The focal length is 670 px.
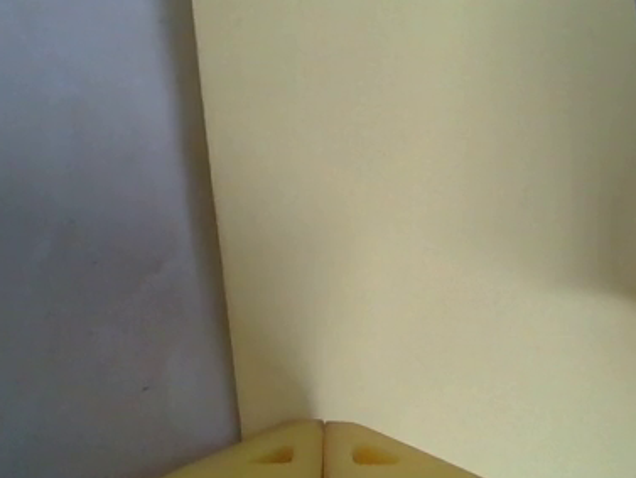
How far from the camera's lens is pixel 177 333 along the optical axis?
0.264ft

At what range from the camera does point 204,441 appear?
0.279 ft

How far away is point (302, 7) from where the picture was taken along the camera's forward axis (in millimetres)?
85

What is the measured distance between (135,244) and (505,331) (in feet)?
0.241

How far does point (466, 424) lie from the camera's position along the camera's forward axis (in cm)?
11.8

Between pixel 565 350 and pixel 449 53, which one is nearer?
pixel 449 53

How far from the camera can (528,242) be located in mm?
123

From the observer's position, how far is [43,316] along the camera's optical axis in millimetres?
70

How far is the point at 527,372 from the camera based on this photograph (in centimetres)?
12.7

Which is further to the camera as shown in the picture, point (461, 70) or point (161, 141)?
point (461, 70)

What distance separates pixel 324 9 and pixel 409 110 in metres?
0.021

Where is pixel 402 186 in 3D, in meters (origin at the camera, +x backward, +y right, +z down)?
(-0.101, 0.013, -0.008)

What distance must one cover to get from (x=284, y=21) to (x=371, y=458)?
5.6cm

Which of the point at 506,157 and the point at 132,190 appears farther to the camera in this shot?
the point at 506,157

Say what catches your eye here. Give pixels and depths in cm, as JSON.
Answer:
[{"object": "paper", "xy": [446, 142], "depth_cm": 10.6}]

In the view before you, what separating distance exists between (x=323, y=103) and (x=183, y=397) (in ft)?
0.138

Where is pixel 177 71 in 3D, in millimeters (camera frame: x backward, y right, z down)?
(-76, -16, -19)

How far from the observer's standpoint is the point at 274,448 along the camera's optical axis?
0.083 meters
